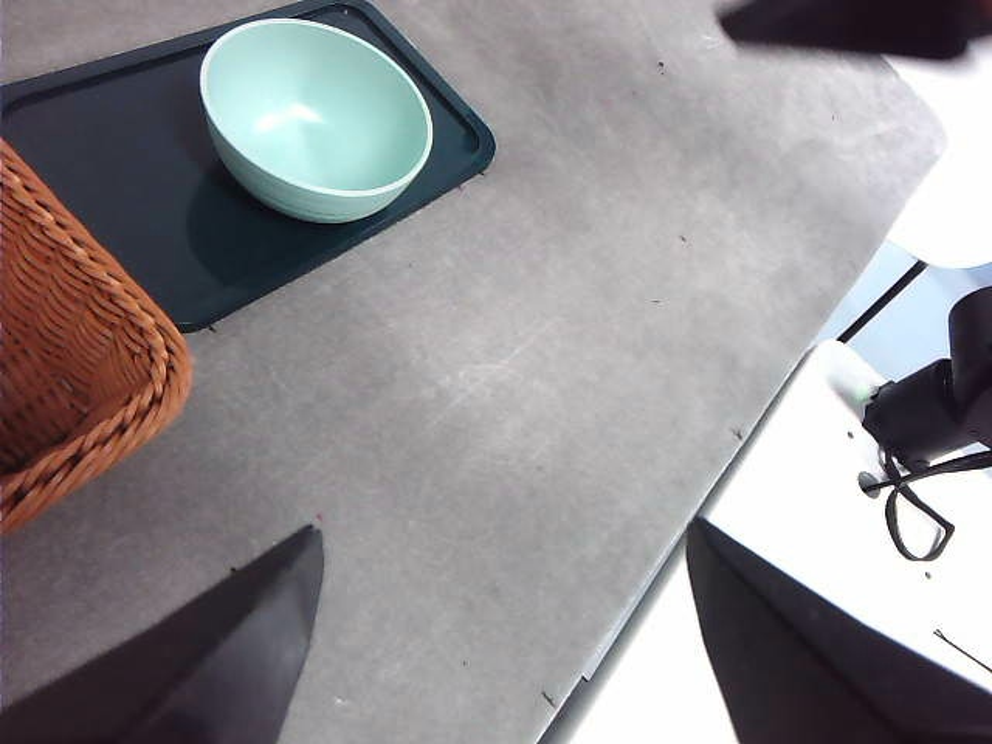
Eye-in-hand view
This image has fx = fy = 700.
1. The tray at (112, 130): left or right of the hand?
Left.
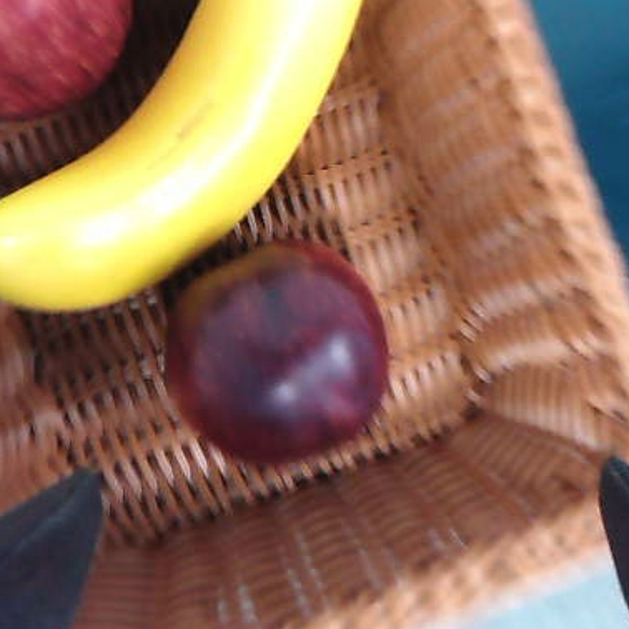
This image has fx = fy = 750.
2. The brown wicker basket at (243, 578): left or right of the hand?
Left.
